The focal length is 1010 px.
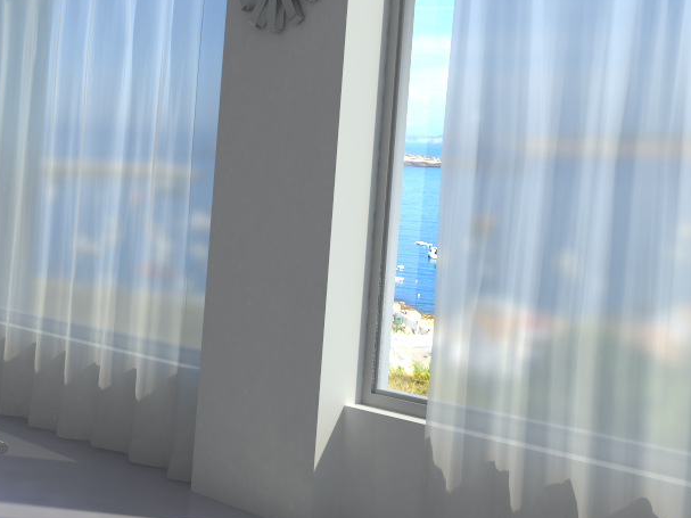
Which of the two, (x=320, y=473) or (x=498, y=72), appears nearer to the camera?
(x=498, y=72)

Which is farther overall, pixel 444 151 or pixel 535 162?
pixel 444 151

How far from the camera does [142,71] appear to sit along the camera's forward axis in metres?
5.01

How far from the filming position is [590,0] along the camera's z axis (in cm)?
334

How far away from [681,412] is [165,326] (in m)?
2.59

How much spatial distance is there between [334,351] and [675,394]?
1419mm

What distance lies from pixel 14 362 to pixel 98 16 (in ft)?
6.64

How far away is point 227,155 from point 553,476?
1.99 metres

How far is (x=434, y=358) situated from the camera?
378 cm

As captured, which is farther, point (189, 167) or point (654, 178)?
point (189, 167)

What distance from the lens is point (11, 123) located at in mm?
5899

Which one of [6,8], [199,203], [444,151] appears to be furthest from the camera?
[6,8]

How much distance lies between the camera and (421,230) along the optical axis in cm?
403

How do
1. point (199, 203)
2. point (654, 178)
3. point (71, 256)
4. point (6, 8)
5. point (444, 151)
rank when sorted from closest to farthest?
point (654, 178), point (444, 151), point (199, 203), point (71, 256), point (6, 8)

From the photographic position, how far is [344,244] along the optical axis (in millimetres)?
4047

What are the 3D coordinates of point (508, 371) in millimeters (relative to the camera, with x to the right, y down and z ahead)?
(561, 388, 3519)

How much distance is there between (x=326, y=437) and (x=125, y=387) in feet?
4.73

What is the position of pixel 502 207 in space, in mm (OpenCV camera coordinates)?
(549, -180, 3545)

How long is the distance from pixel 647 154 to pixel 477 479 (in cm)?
127

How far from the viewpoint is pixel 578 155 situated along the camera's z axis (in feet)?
11.0

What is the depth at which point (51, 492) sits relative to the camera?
14.2ft

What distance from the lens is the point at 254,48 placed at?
4332mm

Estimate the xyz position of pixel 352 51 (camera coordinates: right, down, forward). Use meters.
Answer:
(0.03, -0.83, 4.00)
